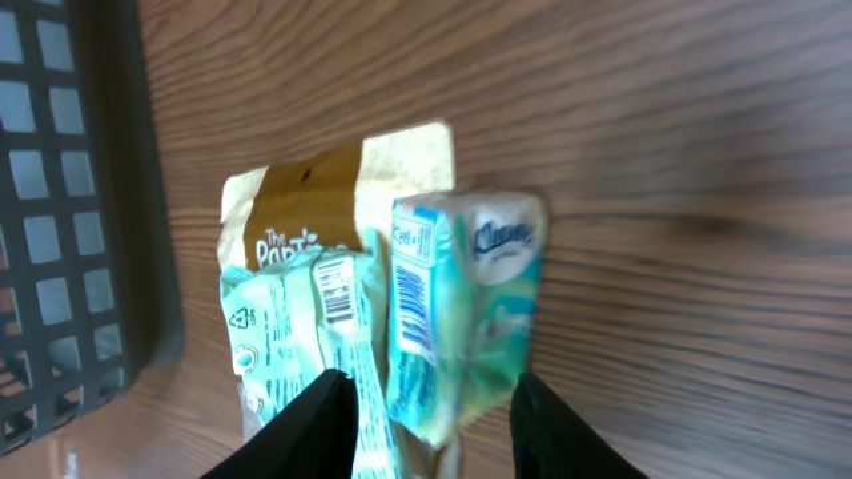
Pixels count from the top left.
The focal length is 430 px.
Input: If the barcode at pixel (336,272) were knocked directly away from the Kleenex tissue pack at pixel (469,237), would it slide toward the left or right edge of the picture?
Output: left
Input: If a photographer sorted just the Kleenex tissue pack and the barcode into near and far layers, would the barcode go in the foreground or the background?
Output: the background
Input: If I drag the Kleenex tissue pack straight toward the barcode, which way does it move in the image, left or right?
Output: left
